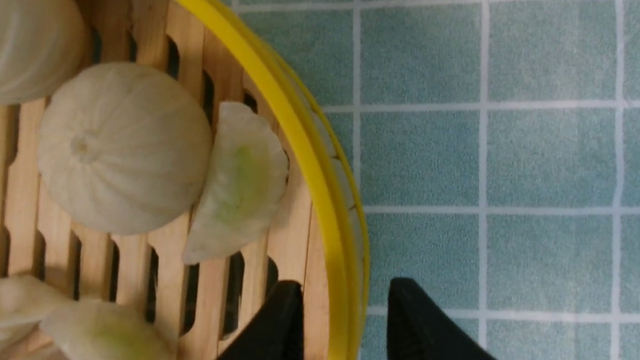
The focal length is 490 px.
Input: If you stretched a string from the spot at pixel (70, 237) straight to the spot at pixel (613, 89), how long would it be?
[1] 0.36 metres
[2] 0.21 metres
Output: 2
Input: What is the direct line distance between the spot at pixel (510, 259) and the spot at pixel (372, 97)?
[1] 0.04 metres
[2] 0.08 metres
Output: 2
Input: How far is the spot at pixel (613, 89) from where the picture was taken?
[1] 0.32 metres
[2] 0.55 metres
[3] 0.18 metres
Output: 3
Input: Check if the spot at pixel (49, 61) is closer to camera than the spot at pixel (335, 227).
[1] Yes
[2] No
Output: 2
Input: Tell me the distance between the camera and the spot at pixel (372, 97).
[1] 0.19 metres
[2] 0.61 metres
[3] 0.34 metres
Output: 1
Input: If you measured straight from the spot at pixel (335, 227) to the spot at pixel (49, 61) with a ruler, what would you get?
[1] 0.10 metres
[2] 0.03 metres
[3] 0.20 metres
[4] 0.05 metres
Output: 1
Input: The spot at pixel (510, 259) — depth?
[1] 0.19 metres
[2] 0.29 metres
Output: 1
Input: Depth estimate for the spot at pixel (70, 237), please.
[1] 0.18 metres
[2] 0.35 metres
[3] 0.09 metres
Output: 1
